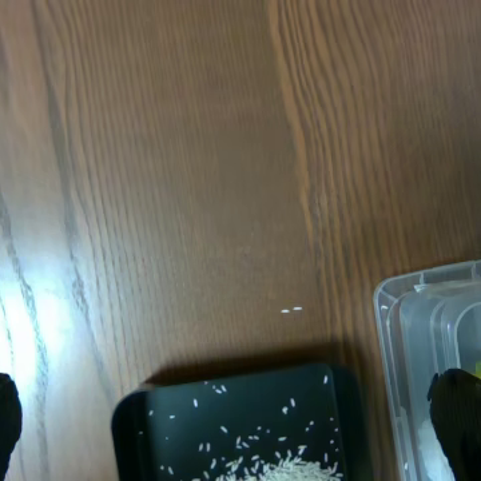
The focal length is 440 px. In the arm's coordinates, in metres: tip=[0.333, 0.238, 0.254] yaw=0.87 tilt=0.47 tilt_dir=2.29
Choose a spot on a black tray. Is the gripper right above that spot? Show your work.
Black tray: pixel (243, 401)
Going straight down, the gripper lands at: (196, 285)
Error right in the image ≈ 0.040 m
Error up in the image ≈ -0.096 m
Image right, in the arm's axes = (cos(yaw), sin(yaw)) = (cos(0.87), sin(0.87)) = (0.645, 0.764)
Image up, in the arm's axes = (-sin(yaw), cos(yaw)) = (-0.764, 0.645)
Move = error right × image right + error up × image up = 0.040 × (0.645, 0.764) + (-0.096) × (-0.764, 0.645) = (0.099, -0.031) m
New position = tip + move = (0.333, 0.238) + (0.099, -0.031) = (0.432, 0.207) m
Length of the move = √(0.099² + (-0.031)²) = 0.104 m
Lined up (within 0.02 m)? 0.104 ≥ 0.02, so no
